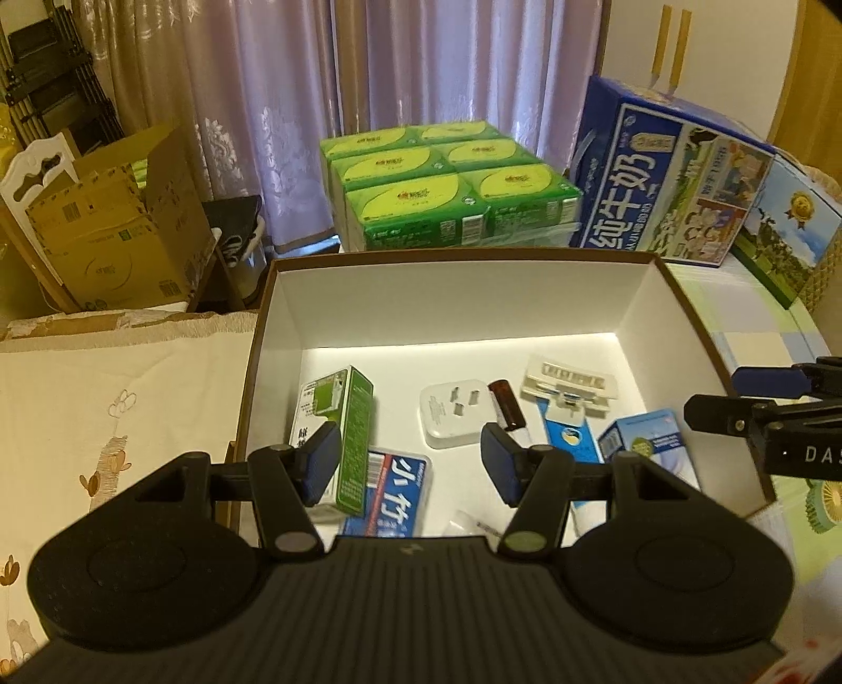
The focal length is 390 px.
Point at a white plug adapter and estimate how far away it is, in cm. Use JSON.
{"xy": [453, 416], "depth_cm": 30.7}
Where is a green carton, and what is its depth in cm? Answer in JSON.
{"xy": [353, 437], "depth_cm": 27.0}
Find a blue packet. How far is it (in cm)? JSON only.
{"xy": [395, 484], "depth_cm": 26.6}
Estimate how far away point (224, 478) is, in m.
0.087
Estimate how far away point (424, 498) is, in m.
0.281
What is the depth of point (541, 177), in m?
0.428
